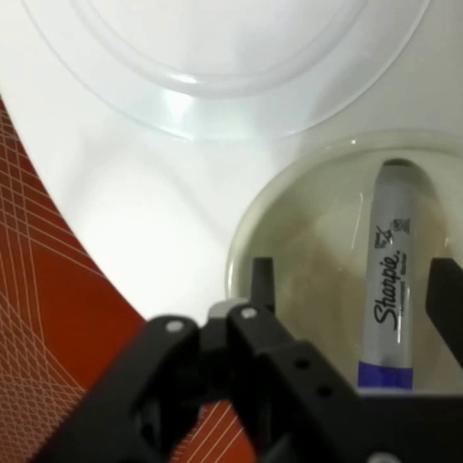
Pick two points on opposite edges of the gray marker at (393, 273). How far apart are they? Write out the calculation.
Physical size ≈ 1.8 cm
Edge pixels: (366, 273), (411, 274)
Apparent size = √((411 − 366)² + (274 − 273)²) = 45 px
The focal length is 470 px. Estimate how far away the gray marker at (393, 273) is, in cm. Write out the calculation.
Depth = focal length × physical size / apparent size = 470 × 1.8 / 45 = 18.8 cm
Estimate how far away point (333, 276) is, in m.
0.238
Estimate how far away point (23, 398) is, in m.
0.658
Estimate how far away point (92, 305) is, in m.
0.581
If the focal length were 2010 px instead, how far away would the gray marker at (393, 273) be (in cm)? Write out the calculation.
Depth = focal length × physical size / apparent size = 2010 × 1.8 / 45 = 80.4 cm
